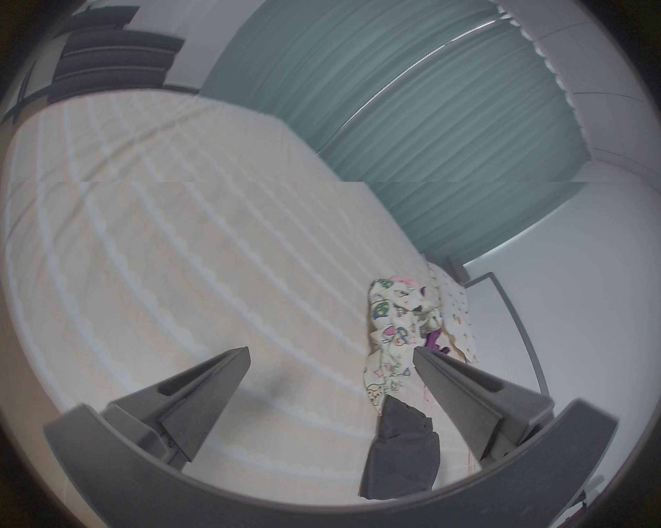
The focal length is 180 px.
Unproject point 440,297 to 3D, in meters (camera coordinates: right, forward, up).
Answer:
(0.700, 1.002, -0.211)

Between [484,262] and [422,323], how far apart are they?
1.534 meters

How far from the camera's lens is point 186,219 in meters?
0.210

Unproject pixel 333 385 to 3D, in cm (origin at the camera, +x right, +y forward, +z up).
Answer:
(0.6, 25.5, -19.6)

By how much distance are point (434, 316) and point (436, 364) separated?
1.405ft

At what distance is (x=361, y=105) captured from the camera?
43.34 inches

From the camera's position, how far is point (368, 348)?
35.8cm

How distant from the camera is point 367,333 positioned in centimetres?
38.3

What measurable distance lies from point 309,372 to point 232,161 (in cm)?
43.6

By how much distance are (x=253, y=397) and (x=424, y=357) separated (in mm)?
199

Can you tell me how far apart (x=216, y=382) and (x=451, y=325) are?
107.2cm

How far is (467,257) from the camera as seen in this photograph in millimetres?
1532

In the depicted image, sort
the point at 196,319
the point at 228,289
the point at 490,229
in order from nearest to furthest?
the point at 196,319 < the point at 228,289 < the point at 490,229

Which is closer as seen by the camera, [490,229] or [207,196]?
[207,196]

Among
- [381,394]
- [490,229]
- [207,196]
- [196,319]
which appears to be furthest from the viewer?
[490,229]

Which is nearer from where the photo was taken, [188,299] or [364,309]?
[188,299]

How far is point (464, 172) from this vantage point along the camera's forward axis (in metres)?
1.136

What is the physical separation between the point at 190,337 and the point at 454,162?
5.750 feet

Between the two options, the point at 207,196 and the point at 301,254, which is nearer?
the point at 207,196

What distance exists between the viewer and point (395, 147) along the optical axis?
1.223 metres

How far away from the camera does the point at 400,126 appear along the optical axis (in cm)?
111.7

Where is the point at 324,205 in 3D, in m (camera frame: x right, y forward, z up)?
(-0.015, 0.526, 0.177)

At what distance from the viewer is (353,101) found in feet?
3.606
